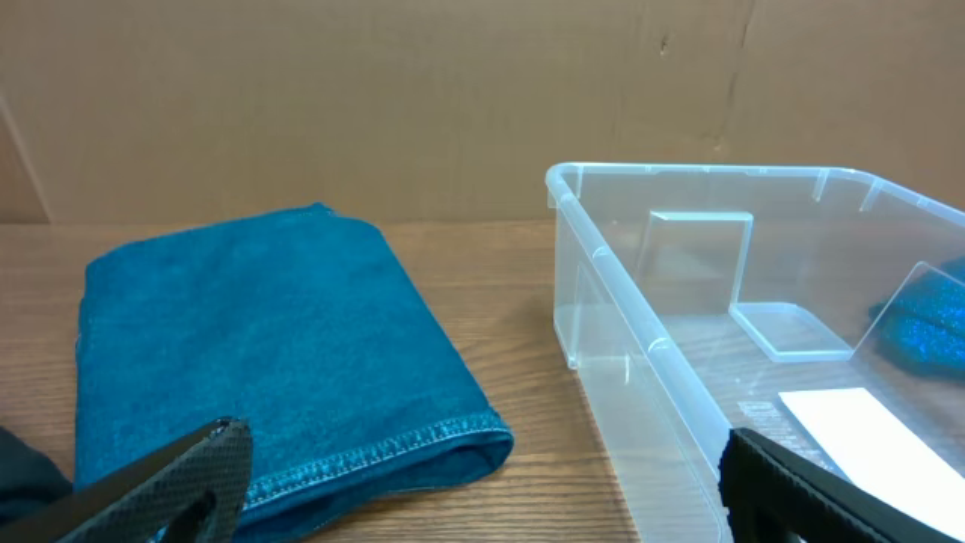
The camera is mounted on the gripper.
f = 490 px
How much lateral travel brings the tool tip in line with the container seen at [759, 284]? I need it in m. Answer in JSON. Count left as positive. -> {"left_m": -0.255}
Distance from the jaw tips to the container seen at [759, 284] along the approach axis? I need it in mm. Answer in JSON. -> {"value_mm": 331}
